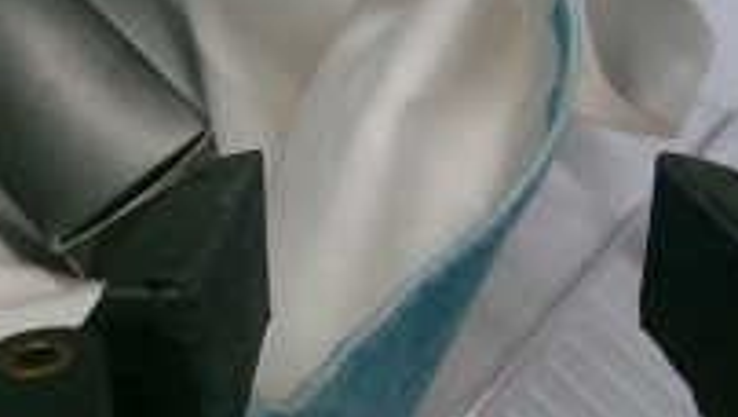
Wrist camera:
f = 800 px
What is the depth value of the spot at <736, 349>, in centimetres? Number only.
Answer: 8.1
Say which is nearer to the lens: the spot at <465, 404> or the spot at <5, 374>.
Answer: spot at <5, 374>
Which is farther away in this picture, the spot at <188, 199> or the spot at <85, 155>?
Answer: spot at <85, 155>
If I'm looking through this camera, how far away is the spot at <308, 49>, in centimetres? Number only.
Answer: 25.6
Can you tell how far the spot at <626, 159> is from the camera, in centimetres? Number only.
Answer: 27.2
How far would I have to move to get from the spot at <308, 49> to the spot at <5, 374> in a straight line, in centimetres? Number only.
Answer: 20.2
